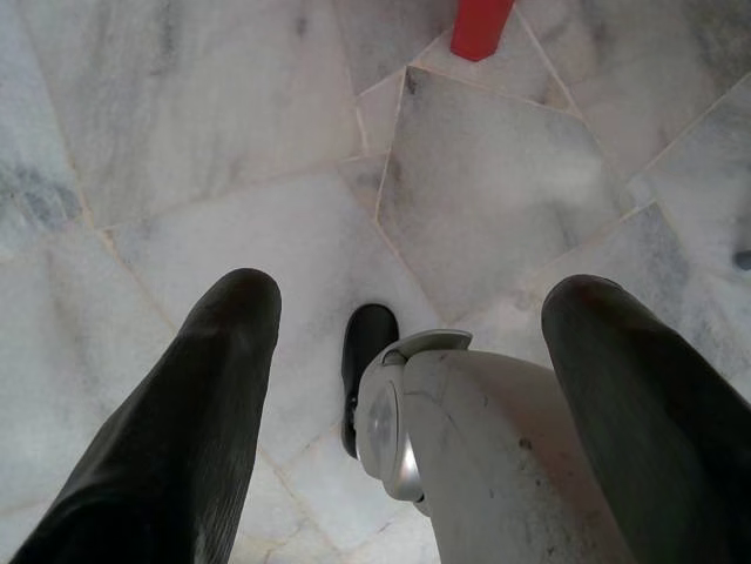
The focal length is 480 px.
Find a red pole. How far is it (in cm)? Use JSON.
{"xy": [481, 18], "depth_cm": 54.6}
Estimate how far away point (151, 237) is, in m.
0.610
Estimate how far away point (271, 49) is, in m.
0.617
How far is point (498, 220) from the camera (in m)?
0.639
